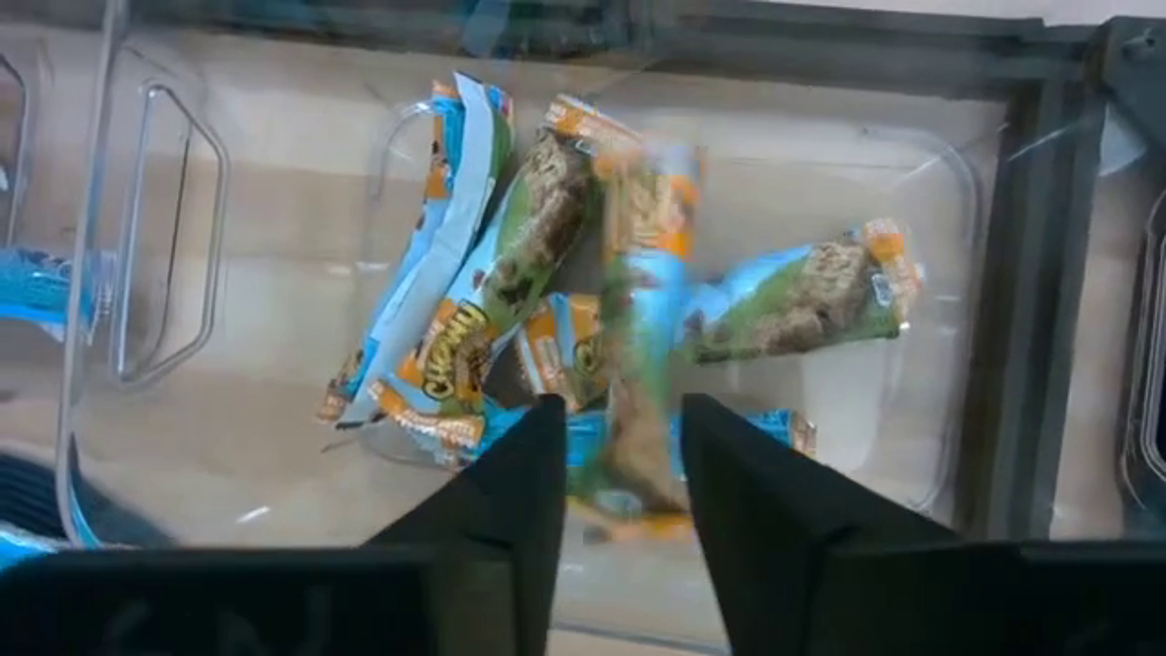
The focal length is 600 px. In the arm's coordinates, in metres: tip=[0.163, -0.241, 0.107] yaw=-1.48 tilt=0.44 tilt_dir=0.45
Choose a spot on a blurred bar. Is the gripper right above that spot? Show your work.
Blurred bar: at (634, 347)
Spot straight below the gripper: (654, 395)
Gap right in the image ≈ -0.007 m
Gap up in the image ≈ 0.015 m
Image right, in the arm's axes = (cos(yaw), sin(yaw)) = (cos(-1.48), sin(-1.48)) = (0.091, -0.996)
Image up, in the arm's axes = (-sin(yaw), cos(yaw)) = (0.996, 0.091)
Move = gap right × image right + gap up × image up = -0.007 × (0.091, -0.996) + 0.015 × (0.996, 0.091) = (0.014, 0.008) m
Goal = tip + move = (0.163, -0.241) + (0.014, 0.008) = (0.177, -0.233) m
Length of the move = √(0.014² + 0.008²) = 0.016 m
Lined up (within 0.02 m)? 0.016 < 0.02, so yes
